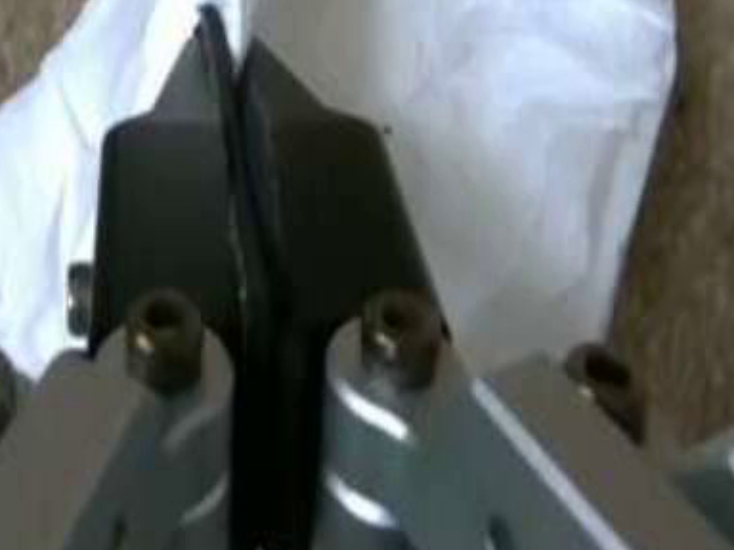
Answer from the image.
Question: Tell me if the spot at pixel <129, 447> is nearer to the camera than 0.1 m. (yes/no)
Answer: Yes

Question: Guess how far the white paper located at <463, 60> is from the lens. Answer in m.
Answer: 0.145 m

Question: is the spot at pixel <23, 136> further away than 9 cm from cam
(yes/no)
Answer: Yes

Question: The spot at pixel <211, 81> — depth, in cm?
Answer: 12.6 cm

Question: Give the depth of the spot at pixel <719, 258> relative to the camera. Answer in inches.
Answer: 5.9 in

